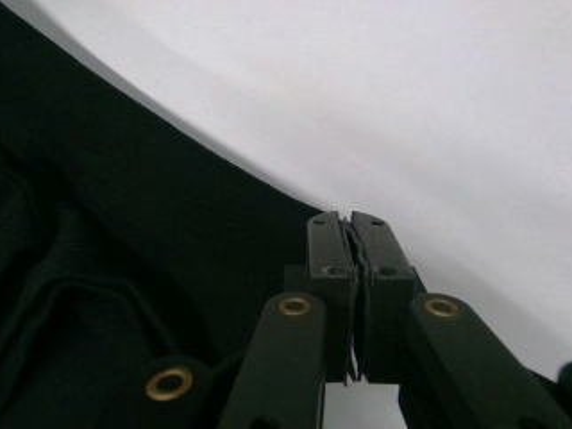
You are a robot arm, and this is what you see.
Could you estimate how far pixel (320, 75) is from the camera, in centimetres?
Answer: 20.6 centimetres.
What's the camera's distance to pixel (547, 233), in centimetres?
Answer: 15.7 centimetres.
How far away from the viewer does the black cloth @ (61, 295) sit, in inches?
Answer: 6.9 inches.
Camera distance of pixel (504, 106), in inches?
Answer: 7.3 inches.
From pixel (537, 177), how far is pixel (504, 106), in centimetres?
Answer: 4.1 centimetres.
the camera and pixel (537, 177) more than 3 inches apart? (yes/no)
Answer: Yes.
